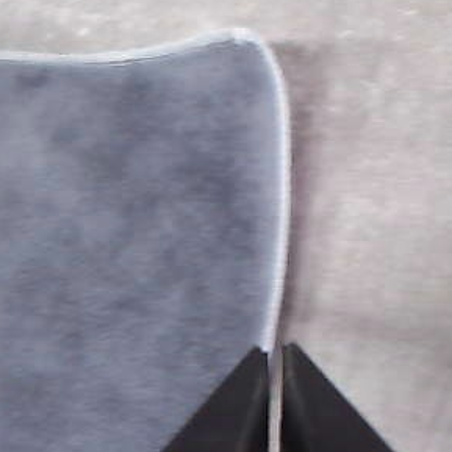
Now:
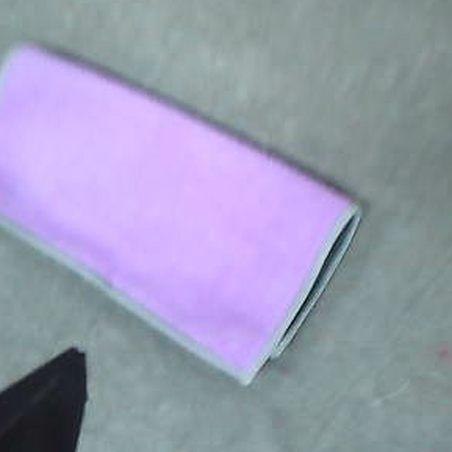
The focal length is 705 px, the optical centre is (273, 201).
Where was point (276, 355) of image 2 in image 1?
out of view
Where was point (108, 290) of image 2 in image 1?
out of view
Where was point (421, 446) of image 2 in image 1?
out of view
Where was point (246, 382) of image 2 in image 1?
out of view
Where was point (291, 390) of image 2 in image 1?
out of view
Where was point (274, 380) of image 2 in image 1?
out of view
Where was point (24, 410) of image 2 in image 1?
on the gripper
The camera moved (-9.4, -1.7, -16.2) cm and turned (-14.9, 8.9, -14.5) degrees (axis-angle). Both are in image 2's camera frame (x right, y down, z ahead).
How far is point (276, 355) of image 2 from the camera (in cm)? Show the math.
In image 1: out of view, so can't triangulate
Estimated depth ≈ 40.1 cm
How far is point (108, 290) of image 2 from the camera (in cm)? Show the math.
In image 1: out of view, so can't triangulate
Estimated depth ≈ 42.9 cm
